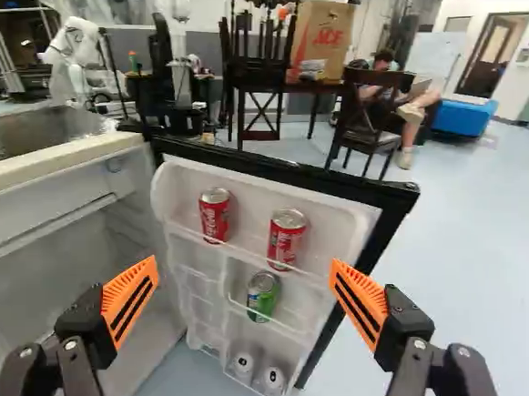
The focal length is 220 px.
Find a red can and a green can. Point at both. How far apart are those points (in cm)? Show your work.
Red can: at (289, 221), depth ≈ 34.2 cm
Green can: at (262, 285), depth ≈ 45.9 cm
Gap in the image plane ≈ 14.2 cm
Depth gap = 45.9 - 34.2 = 11.7 cm
Total distance = sqrt(gap in the image plane^2 + depth gap^2) = sqrt(14.2^2 + 11.7^2) = 18.4 cm
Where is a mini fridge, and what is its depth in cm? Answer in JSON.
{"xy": [135, 209], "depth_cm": 61.1}
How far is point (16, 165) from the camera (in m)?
0.297
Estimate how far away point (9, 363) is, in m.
0.090
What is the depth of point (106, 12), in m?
2.667
